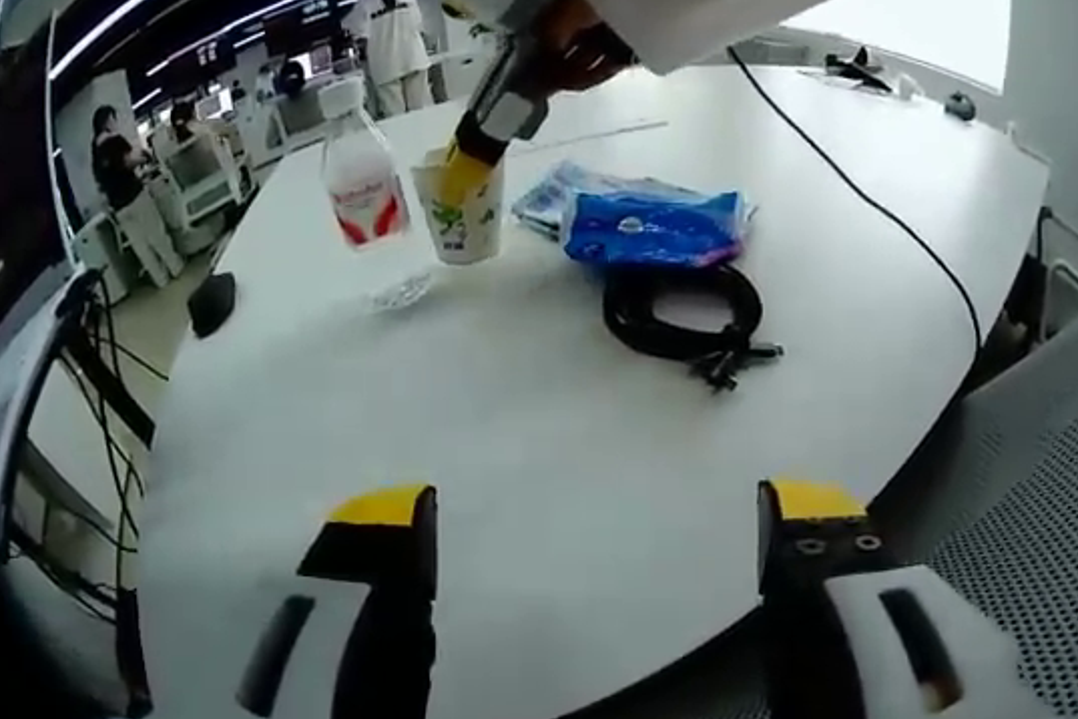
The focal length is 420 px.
How far is the paper cup located at [462, 231] located from the blue plastic packet located at [611, 227] (metres)? Round it. Just the number.
0.11
How far does the blue plastic packet located at [611, 227] extend at its longest (metres)? Round it. Just the number.
0.13
